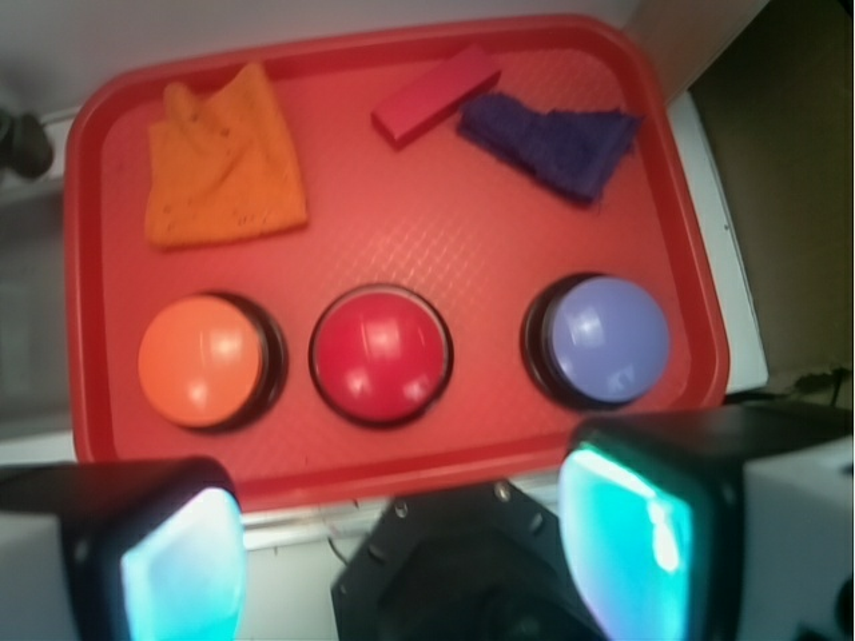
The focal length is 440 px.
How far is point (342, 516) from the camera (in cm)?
26.7
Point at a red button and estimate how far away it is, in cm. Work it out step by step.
Pixel: (381, 343)
Edge pixels: (311, 355), (450, 355)
Span in pixels = 450 - 311 = 139 px
Physical span ≈ 8.1 cm
Depth = focal length * physical span / span in pixels = 440 * 8.1 / 139 = 25.6 cm
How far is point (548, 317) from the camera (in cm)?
25.2
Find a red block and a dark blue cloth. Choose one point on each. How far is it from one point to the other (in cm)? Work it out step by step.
Red block: at (432, 96), depth ≈ 28.8 cm
Dark blue cloth: at (575, 150), depth ≈ 28.5 cm
Gap across the image ≈ 10.1 cm
Depth gap = 28.8 - 28.5 = 0.3 cm
Straight-line distance = sqrt(gap across the image^2 + depth gap^2) = sqrt(10.1^2 + 0.3^2) = 10.1 cm
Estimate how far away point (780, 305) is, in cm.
28.0
